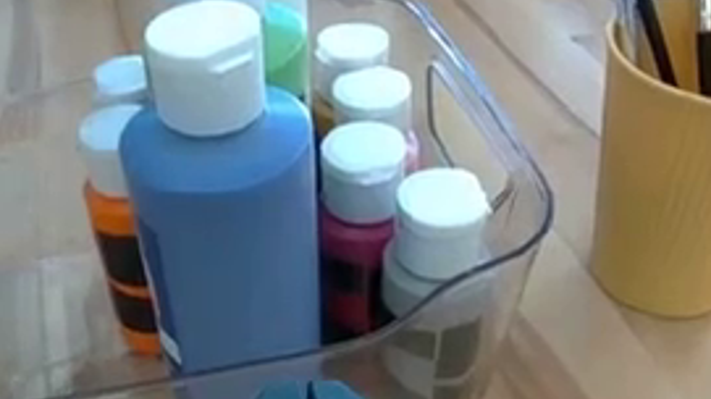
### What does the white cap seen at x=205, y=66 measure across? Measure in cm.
2.7 cm

